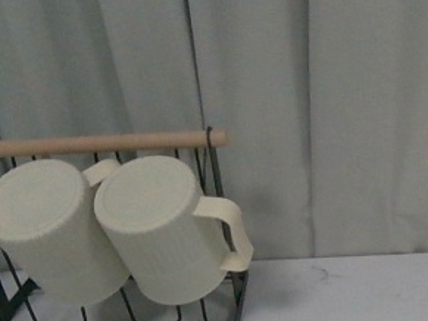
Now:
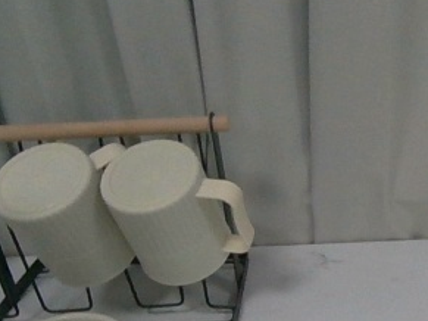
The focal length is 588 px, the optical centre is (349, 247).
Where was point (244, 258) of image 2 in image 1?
[243, 275]
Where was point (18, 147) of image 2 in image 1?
[11, 163]
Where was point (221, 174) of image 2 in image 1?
[219, 189]
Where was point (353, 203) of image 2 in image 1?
[355, 217]
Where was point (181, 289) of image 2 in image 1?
[178, 308]
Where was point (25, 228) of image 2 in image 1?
[16, 248]
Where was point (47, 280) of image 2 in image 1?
[40, 297]
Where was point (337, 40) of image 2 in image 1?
[338, 52]
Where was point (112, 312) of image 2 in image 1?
out of view
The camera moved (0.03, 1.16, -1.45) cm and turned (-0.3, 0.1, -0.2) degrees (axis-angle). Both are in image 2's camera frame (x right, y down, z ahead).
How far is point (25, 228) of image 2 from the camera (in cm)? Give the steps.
Same point in image 1: (16, 248)
Lens distortion: small
Corrected for the turn = (16, 248) rotated by (0.3, -0.1, 0.2) degrees = (15, 244)
Shift in y = 244 - 228 = 16 px
Pixels from centre = 244 - 247 = -3 px
Depth = (focal length · move down - pixels from centre · move ahead) / shift = (588 · 1.16 - (-3) · (-1.45)) / 16 = (682.08 - 4.35) / 16 = 677.73 / 16 = 42.4 cm
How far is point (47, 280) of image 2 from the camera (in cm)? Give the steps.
Same point in image 1: (40, 297)
Lens distortion: small
Corrected for the turn = (40, 297) rotated by (0.3, -0.1, 0.2) degrees = (39, 293)
Shift in y = 293 - 280 = 13 px
Pixels from centre = 293 - 247 = 46 px
Depth = (focal length · move down - pixels from centre · move ahead) / shift = (588 · 1.16 - 46 · (-1.45)) / 13 = (682.08 - (-66.7)) / 13 = 748.78 / 13 = 57.6 cm
